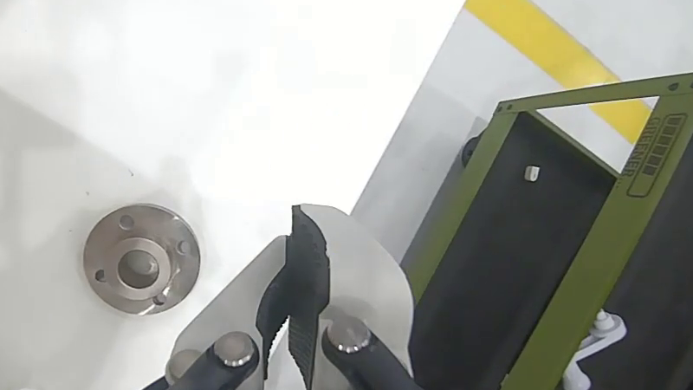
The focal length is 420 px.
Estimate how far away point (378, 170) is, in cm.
85.9
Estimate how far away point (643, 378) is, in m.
0.56
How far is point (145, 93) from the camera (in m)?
0.20
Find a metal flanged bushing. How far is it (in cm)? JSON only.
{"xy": [140, 253], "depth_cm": 20.6}
